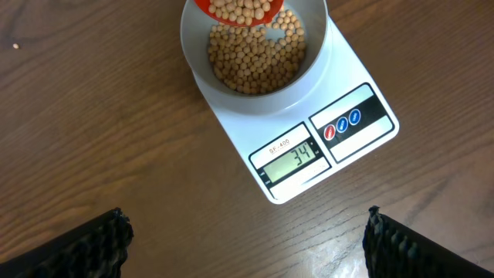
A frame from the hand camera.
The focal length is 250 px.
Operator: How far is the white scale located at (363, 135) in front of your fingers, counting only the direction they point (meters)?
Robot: 0.155 meters.
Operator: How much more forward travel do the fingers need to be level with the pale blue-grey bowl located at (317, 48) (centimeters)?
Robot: 14.3 centimeters.
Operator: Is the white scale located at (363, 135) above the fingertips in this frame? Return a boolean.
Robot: True.
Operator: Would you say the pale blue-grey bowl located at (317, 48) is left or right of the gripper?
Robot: Right.
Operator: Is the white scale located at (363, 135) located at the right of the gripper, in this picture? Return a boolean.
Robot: True
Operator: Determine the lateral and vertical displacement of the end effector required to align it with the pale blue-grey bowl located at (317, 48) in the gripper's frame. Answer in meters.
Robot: Right by 0.056 meters, up by 0.049 meters.
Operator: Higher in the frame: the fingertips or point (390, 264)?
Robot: The fingertips.
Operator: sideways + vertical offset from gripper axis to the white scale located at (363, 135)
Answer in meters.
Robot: Right by 0.114 meters, down by 0.034 meters.
